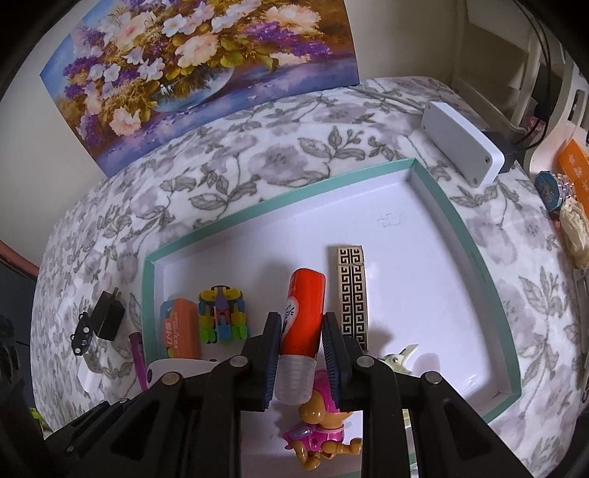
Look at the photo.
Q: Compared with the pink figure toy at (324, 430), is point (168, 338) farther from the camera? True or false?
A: True.
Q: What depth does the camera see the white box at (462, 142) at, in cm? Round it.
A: I'd estimate 17 cm.
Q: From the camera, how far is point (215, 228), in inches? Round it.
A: The camera is 8 in from point (215, 228).
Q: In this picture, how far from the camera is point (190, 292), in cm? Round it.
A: 20 cm or so.
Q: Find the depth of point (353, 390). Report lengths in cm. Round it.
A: 7 cm or so.
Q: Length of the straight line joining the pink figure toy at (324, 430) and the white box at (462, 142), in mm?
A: Around 287 mm.
